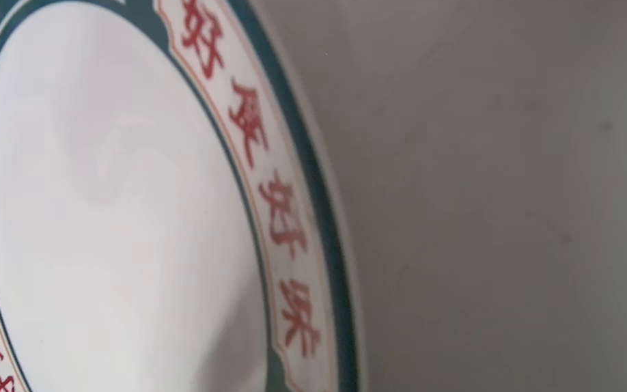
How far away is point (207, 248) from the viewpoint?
0.091 meters

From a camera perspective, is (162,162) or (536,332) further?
(162,162)

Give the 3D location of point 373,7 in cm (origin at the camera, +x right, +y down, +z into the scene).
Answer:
(0.8, -2.5, 7.2)

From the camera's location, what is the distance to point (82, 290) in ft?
0.396

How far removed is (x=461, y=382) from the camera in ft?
0.244

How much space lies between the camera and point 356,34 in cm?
7.4

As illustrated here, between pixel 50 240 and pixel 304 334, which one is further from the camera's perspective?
pixel 50 240

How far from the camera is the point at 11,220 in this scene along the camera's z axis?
141mm

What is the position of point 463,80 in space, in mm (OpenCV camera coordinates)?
(19, -14, 67)

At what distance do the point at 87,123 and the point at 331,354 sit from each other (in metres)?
0.079

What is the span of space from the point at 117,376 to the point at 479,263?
3.86 inches

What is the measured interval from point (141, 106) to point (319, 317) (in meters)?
0.057

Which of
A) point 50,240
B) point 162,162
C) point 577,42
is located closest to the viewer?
point 577,42

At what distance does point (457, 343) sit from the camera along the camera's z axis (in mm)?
74

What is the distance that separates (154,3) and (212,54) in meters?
0.018

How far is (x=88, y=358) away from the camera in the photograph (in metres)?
0.125

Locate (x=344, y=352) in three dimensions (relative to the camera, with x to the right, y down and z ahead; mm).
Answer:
(4, 21, 67)

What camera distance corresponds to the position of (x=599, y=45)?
0.194 feet

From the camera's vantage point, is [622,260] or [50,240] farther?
[50,240]

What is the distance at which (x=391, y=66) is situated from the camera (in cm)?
7.2

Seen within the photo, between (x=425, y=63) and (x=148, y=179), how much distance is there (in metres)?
0.059

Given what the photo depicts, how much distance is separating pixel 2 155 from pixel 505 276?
14.3cm

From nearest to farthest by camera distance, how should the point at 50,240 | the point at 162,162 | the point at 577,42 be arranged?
the point at 577,42, the point at 162,162, the point at 50,240
